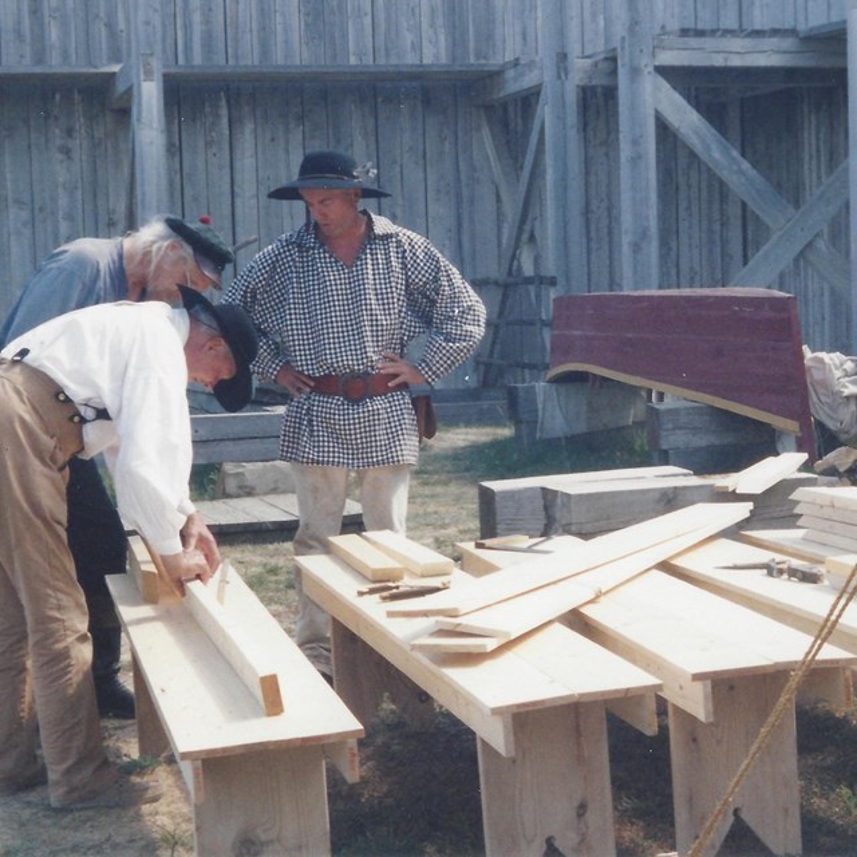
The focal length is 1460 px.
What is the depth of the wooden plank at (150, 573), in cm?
468.8
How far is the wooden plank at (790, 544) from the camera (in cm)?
504.7
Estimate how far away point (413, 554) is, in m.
4.945
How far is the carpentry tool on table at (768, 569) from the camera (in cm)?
453.5
